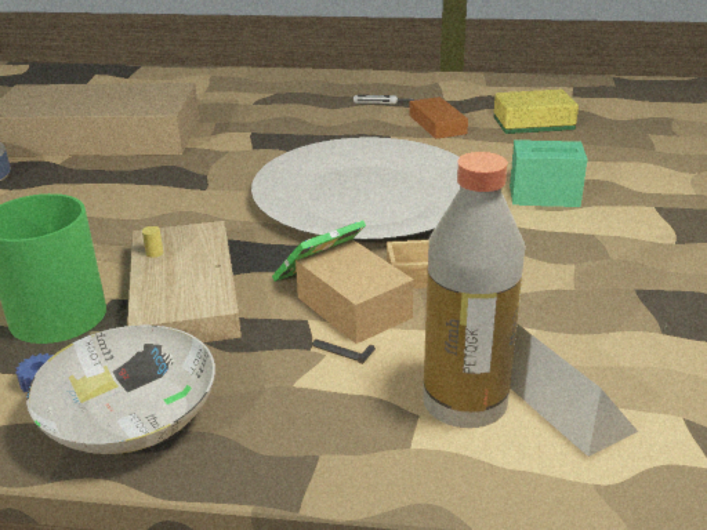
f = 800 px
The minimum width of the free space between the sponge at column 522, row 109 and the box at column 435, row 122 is 4.7 cm.
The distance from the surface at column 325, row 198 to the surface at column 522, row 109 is 30.3 cm.
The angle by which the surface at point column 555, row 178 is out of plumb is 0°.
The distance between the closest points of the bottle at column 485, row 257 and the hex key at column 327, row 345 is 5.3 cm.
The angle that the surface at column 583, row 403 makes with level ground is 90°.
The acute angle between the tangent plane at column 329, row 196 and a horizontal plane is 0°.
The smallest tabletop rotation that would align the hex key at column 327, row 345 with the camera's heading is 61°.
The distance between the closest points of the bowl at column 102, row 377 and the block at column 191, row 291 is 1.2 cm.
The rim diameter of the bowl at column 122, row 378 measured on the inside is 12.6 cm.
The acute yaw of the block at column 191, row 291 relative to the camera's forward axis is 11°.
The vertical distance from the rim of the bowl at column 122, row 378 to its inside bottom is 3.0 cm.
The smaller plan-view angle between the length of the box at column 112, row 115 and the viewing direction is 89°.
